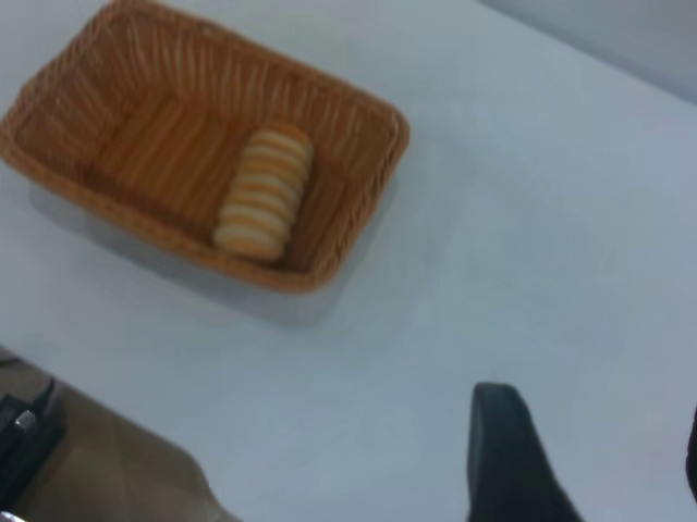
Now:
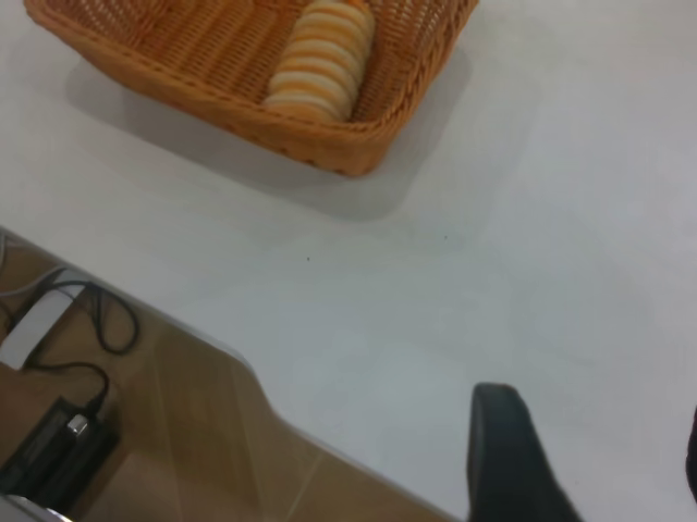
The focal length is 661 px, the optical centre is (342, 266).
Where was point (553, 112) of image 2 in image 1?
[463, 227]
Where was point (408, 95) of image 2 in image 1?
[339, 249]
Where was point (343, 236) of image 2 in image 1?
[281, 343]
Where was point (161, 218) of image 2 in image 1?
[121, 324]
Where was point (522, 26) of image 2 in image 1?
[442, 140]
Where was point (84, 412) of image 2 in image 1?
[31, 409]
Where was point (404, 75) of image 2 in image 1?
[338, 193]
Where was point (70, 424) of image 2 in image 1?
[18, 420]
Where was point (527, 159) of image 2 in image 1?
[439, 272]
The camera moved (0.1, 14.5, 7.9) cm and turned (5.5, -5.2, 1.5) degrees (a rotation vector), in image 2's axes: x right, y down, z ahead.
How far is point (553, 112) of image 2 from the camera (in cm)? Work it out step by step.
In image 1: (463, 227)
Lens distortion: small
With the camera's turn undone = (463, 227) rotated by (-5.5, 5.2, -1.5) degrees = (526, 286)
Disparity in y = 286 - 112 = 174 px
Pixels from centre = 286 - 266 = 20 px
Depth = (focal length × move down - pixels from centre × move ahead) / disparity = (661 × 14.5 - 20 × 7.9) / 174 = (9584.5 - 158) / 174 = 9426.5 / 174 = 54.2 cm
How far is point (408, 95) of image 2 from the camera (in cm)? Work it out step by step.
In image 1: (339, 249)
Lens distortion: small
With the camera's turn undone = (339, 249) rotated by (-5.5, 5.2, -1.5) degrees = (400, 312)
Disparity in y = 312 - 95 = 217 px
Pixels from centre = 312 - 266 = 46 px
Depth = (focal length × move down - pixels from centre × move ahead) / disparity = (661 × 14.5 - 46 × 7.9) / 217 = (9584.5 - 363.4) / 217 = 9221.1 / 217 = 42.5 cm
